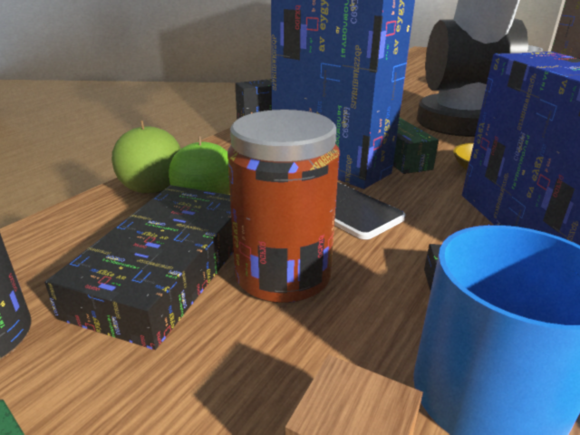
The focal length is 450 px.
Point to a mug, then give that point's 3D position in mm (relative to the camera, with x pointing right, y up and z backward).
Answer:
(509,353), at (107, -66, -225)

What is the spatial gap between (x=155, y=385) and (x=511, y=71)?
1.359 ft

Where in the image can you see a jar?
(283, 202)

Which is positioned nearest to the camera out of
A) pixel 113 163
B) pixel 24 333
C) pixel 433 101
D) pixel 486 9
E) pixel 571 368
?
pixel 571 368

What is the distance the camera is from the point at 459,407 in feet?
0.846

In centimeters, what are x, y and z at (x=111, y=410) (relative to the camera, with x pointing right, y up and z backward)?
(-11.4, -12.2, -27.8)

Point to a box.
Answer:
(147, 267)

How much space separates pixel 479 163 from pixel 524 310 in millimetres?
231

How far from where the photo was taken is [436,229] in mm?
473

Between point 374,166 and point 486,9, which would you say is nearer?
point 374,166

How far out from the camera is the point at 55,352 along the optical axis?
318mm

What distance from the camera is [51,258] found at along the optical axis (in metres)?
0.418

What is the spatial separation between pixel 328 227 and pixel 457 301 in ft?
0.426

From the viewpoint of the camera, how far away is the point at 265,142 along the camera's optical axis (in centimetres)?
30.0

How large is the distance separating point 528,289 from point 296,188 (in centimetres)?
16.4

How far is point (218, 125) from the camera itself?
2845mm

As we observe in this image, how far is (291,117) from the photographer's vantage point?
0.346 meters

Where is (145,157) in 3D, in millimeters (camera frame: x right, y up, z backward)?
(-162, 68, -491)

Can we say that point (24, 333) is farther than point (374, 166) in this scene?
No

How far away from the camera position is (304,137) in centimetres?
30.7
